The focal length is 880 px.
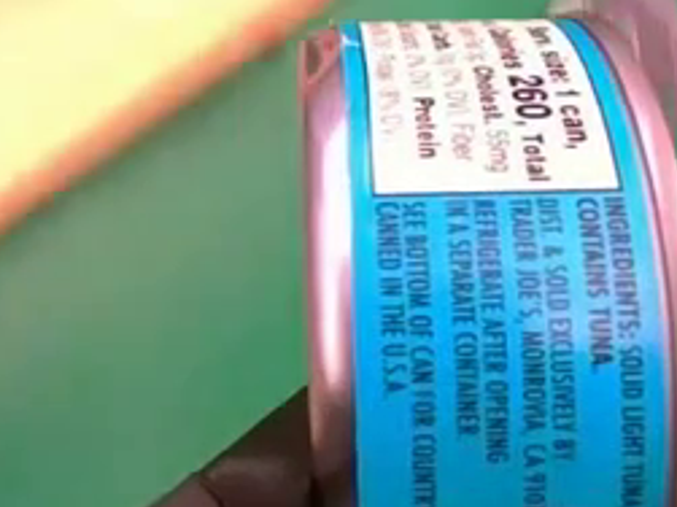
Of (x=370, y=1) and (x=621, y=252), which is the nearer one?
(x=621, y=252)

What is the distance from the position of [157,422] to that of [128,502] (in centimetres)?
2.6

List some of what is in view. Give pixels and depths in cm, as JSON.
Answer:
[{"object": "blue-labelled tin", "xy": [494, 303], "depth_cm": 7.3}]

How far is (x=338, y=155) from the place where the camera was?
3.14 inches

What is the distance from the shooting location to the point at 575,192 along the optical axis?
0.253 ft

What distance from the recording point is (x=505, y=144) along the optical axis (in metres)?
0.08

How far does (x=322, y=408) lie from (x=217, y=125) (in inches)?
10.04

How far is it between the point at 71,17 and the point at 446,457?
0.691 ft

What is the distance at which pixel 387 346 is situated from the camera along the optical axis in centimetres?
7.3

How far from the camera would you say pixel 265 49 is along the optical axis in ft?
1.11

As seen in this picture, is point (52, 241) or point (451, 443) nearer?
point (451, 443)

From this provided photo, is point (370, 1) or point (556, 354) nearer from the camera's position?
point (556, 354)

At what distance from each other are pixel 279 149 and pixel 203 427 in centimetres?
10.7

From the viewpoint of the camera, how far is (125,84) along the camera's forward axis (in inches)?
9.94

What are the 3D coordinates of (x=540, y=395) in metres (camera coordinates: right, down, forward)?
(0.017, 0.012, 0.072)

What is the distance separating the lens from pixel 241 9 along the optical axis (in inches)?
11.12

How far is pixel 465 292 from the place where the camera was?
73 millimetres

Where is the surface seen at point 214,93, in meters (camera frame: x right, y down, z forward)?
(-0.045, -0.059, 0.322)
